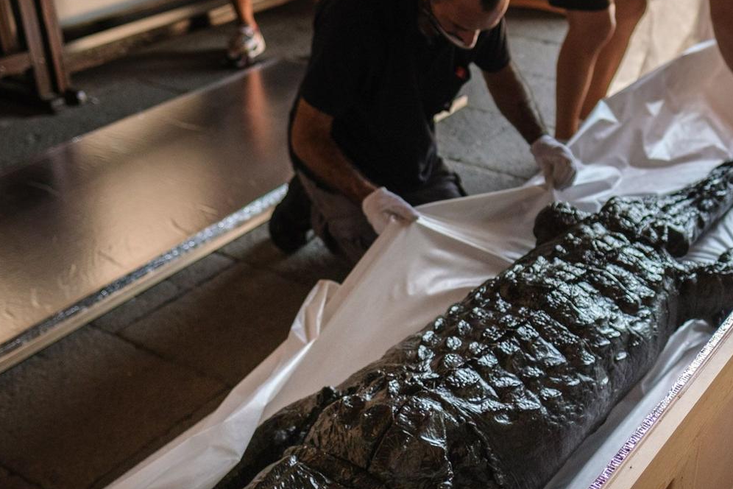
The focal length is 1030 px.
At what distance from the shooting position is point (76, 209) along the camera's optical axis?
362 cm

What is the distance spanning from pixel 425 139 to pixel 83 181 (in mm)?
1414

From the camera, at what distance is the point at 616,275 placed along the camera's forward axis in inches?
89.6

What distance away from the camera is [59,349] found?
2.95 m

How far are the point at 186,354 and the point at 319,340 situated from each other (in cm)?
60

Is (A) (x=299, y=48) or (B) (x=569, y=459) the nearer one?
(B) (x=569, y=459)

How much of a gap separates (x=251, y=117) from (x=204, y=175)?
0.56m

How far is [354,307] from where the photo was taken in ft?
8.16

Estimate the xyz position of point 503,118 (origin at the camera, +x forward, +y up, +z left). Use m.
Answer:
(4.33, 0.53, -0.58)

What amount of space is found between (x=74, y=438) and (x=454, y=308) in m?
1.05

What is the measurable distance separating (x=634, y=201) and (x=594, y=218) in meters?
0.18

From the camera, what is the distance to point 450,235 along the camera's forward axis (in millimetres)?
2670

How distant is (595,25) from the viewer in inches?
137

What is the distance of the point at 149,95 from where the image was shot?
15.1 ft

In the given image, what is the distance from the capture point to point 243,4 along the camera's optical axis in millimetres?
4882

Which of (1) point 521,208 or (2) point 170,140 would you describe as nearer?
(1) point 521,208

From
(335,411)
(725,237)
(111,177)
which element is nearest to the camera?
(335,411)

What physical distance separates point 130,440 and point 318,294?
0.57 m

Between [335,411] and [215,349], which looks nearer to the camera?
[335,411]

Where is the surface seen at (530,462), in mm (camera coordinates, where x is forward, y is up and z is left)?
(1871, -402, -302)

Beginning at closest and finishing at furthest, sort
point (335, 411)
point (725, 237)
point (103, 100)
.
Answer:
point (335, 411)
point (725, 237)
point (103, 100)

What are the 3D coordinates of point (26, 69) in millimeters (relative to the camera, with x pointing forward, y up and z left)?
(4472, 715, 1381)

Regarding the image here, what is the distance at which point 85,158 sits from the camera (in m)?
3.99
